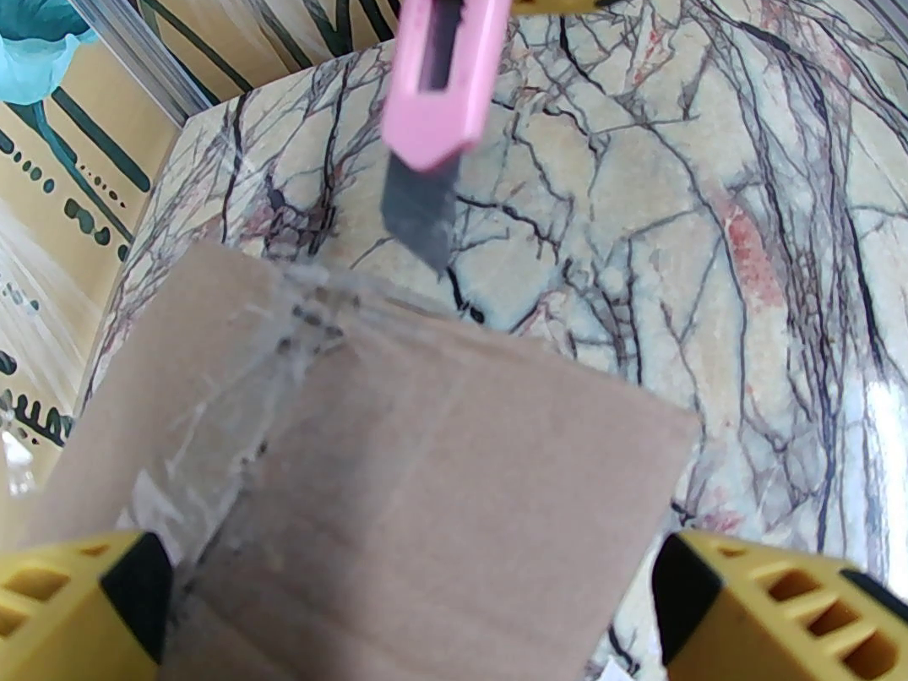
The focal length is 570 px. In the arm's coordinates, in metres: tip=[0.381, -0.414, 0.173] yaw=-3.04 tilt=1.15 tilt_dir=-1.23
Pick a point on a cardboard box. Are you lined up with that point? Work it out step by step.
Cardboard box: at (408, 513)
Spot straight below the gripper: (384, 553)
Offset right in the picture ~ 0.008 m
Offset up in the picture ~ 0.006 m
Picture right, in the arm's axes = (cos(yaw), sin(yaw)) = (cos(-3.04), sin(-3.04)) = (-0.995, -0.101)
Picture up, in the arm's axes = (-sin(yaw), cos(yaw)) = (0.101, -0.995)
Move = offset right * picture right + offset up * picture up = 0.008 * (-0.995, -0.101) + 0.006 * (0.101, -0.995) = (-0.007, -0.007) m
Goal = tip + move = (0.381, -0.414) + (-0.007, -0.007) = (0.374, -0.421) m
Distance to move = sqrt((-0.007)**2 + (-0.007)**2) = 0.010 m
Lined up (within 0.02 m)? 0.010 < 0.02, so yes
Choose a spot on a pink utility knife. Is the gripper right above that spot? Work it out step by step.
Pink utility knife: at (449, 44)
Spot straight below the gripper: (384, 553)
Offset right in the picture ~ 0.029 m
Offset up in the picture ~ 0.101 m
Picture right, in the arm's axes = (cos(yaw), sin(yaw)) = (cos(-3.04), sin(-3.04)) = (-0.995, -0.101)
Picture up, in the arm's axes = (-sin(yaw), cos(yaw)) = (0.101, -0.995)
Move = offset right * picture right + offset up * picture up = 0.029 * (-0.995, -0.101) + 0.101 * (0.101, -0.995) = (-0.019, -0.103) m
Goal = tip + move = (0.381, -0.414) + (-0.019, -0.103) = (0.362, -0.517) m
Distance to move = sqrt((-0.019)**2 + (-0.103)**2) = 0.105 m
Lined up (within 0.02 m)? 0.105 >= 0.02, so no
